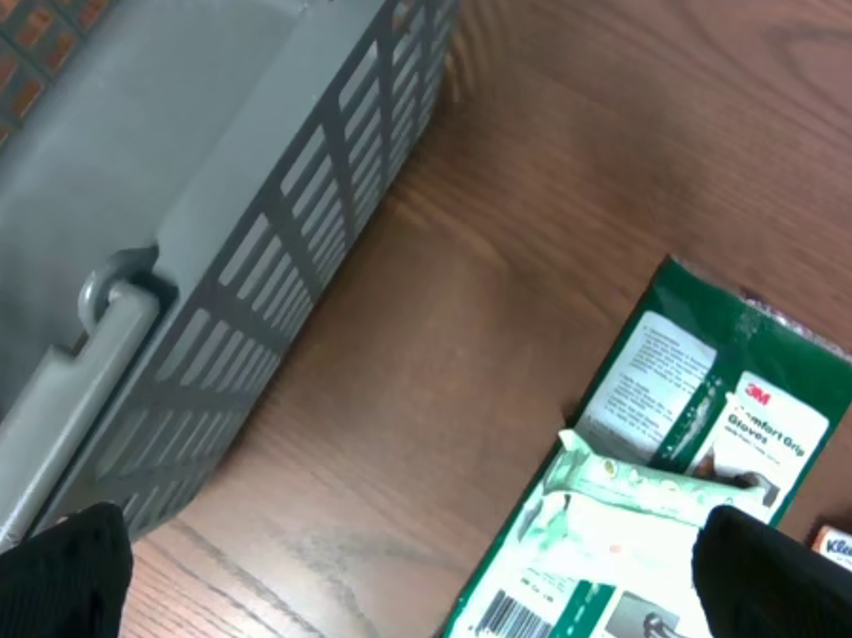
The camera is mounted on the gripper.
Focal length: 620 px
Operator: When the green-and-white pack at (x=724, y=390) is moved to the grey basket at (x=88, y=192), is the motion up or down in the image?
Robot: Up
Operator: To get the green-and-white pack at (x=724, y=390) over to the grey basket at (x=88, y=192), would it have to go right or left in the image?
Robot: Left
